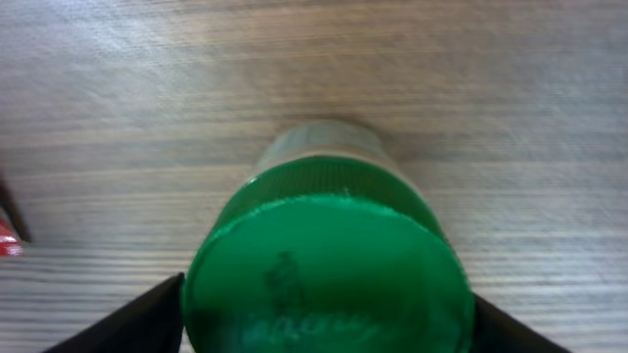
Depth estimate for the green lid near [324, 265], please.
around 7.0 centimeters
Less than 20 centimeters from the camera: is that where the spot at pixel [456, 62] is? Answer yes or no.
yes
How far back from the lens is the spot at pixel [342, 127]?
around 13.4 centimeters
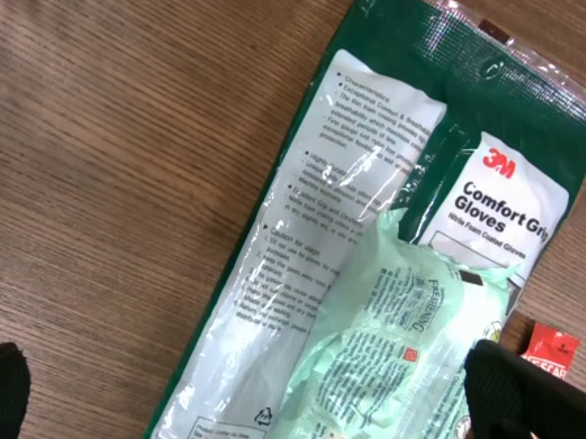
Depth estimate for the package near [379, 281], please.
around 15.6 centimeters
Less than 30 centimeters from the camera: is that where the spot at pixel [46, 282] is? Answer yes or no.
yes
How far back from the lens is the spot at pixel [260, 56]?
around 17.5 centimeters
